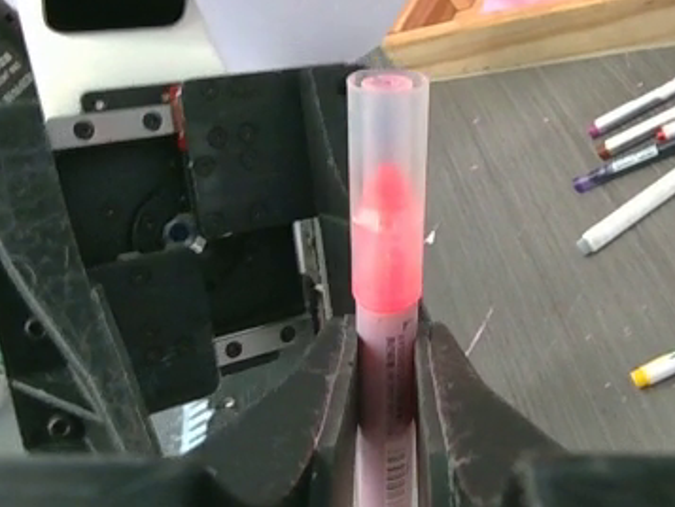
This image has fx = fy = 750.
Question: Can you tell if the spot at pixel column 384, row 250 is closer to the camera than the spot at pixel column 121, row 95?
Answer: Yes.

Question: Estimate how far from the lens the spot at pixel column 320, row 430 is. (Unit: meters) Just the number.
Answer: 0.090

Question: Has the spot at pixel column 48, row 40 got more than 0.09 m of space between it and the camera?
Answer: Yes.

Question: Is the distance from the camera to the spot at pixel column 534, row 260 smaller than the distance from the camera to the spot at pixel column 167, row 388?
Answer: No.

Question: Camera-to-spot at pixel column 630, row 48 range (meters)? Just the number.
Answer: 0.542

Question: how far is the spot at pixel column 320, row 430 from the spot at pixel column 384, row 250 in real life
(Unit: meters) Just the number.
Answer: 0.040

Question: Please compute the straight-line distance between the spot at pixel column 167, row 388 and the spot at pixel column 534, row 260. (Unit: meters) Just the number.
Answer: 0.310

